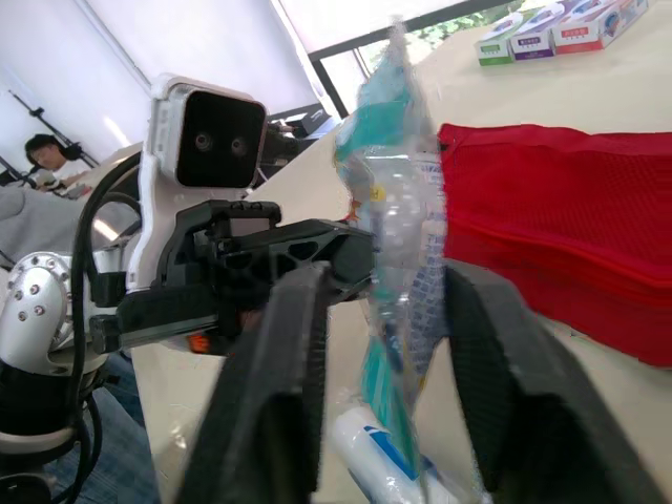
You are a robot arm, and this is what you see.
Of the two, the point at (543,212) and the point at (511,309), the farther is the point at (543,212).
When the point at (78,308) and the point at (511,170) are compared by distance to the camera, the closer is the point at (78,308).
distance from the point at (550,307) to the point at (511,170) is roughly 15 cm
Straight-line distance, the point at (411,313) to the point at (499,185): 30 cm.
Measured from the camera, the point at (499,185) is 36 cm away.
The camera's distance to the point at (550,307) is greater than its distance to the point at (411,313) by 16 cm.
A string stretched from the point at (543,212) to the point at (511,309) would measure 27 cm.
